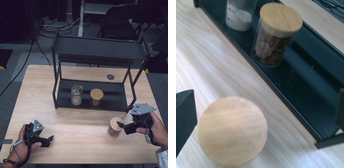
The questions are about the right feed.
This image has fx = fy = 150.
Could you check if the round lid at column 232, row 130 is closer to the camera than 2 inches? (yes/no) no
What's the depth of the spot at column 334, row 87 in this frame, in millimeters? Depth: 298 millimeters.
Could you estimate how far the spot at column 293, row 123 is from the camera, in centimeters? It's about 25.6 centimeters away.
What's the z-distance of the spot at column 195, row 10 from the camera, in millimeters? Maybe 343 millimeters.
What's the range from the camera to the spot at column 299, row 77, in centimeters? Approximately 29.1 centimeters.
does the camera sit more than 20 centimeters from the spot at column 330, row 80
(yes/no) yes
